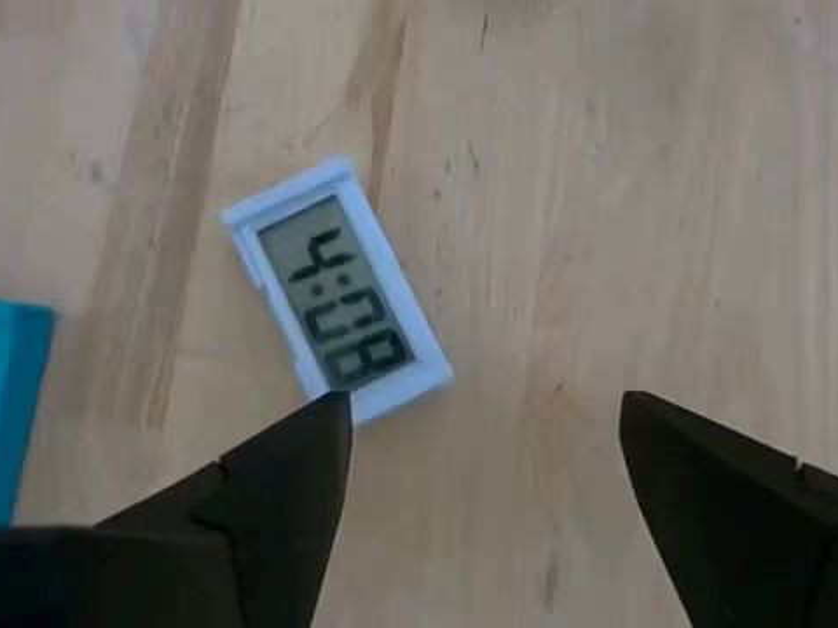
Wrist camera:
[INFO] forward distance from the fingertips along the gripper's pointing direction to the white digital clock (cm): 3.7
[INFO] the white digital clock L/R of the fingertips: left
[INFO] Wrist camera up/down from the gripper's centerline toward the white digital clock: up
